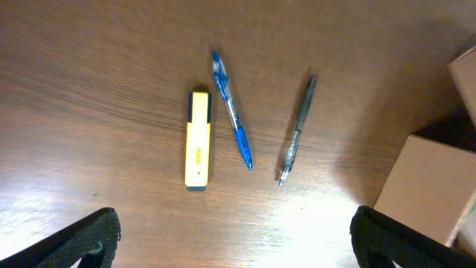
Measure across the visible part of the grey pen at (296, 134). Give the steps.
Actual span ≈ 14.4 cm
Edge pixels: (282, 184), (313, 74)
Span in pixels = √((313 - 282)² + (184 - 74)²) = 114 px
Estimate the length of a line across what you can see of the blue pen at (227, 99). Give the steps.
Actual span ≈ 14.5 cm
Edge pixels: (212, 52), (251, 169)
Span in pixels = √((251 - 212)² + (169 - 52)²) = 123 px
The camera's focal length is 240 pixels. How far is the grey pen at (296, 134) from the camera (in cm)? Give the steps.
Depth = focal length · actual span / span in pixels = 240 · 14.4 / 114 = 30.3 cm
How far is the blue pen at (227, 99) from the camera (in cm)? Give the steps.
Depth = focal length · actual span / span in pixels = 240 · 14.5 / 123 = 28.3 cm
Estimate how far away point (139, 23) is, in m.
0.243
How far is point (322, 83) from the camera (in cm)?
29.7
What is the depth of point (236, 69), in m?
0.273
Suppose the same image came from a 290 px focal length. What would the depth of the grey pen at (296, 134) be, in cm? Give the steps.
Depth = focal length · actual span / span in pixels = 290 · 14.4 / 114 = 36.6 cm
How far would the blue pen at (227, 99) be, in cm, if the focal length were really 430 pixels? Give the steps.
Depth = focal length · actual span / span in pixels = 430 · 14.5 / 123 = 50.7 cm
